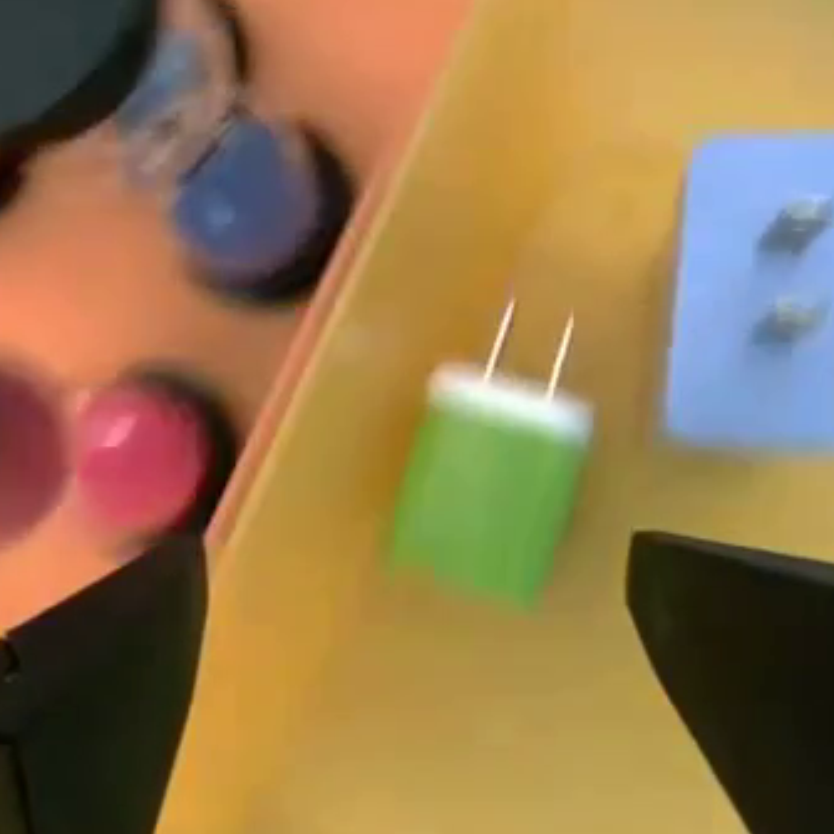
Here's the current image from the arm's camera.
<question>If the arm slides the lavender block @ (780, 286) to the left in the image, does that move it away from or toward the green cube @ (492, 482)?
A) toward
B) away from</question>
<answer>A)</answer>
<question>Which edge should a side-to-side scan start from, right or left, if the lavender block @ (780, 286) is meant to come ahead of the green cube @ (492, 482)?
A) right
B) left</question>
<answer>A)</answer>
<question>After a quarter turn clockwise of the image, which of the green cube @ (492, 482) or the lavender block @ (780, 286) lies closer to the right edge?
A) the lavender block
B) the green cube</question>
<answer>A)</answer>
